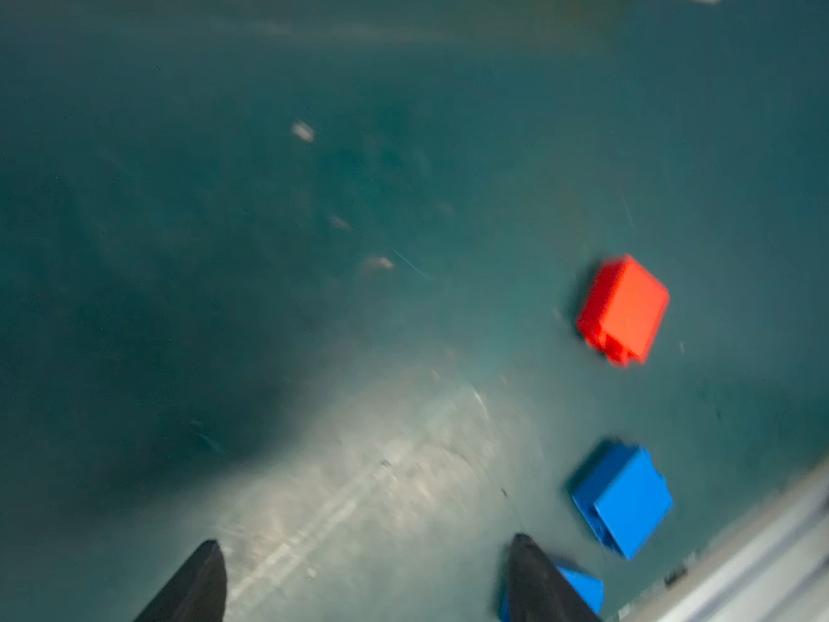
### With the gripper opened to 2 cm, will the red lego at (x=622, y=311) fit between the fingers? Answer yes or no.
No

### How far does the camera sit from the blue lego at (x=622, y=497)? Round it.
20 cm

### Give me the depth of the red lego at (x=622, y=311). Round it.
21 cm

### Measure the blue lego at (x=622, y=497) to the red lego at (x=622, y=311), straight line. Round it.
8 cm

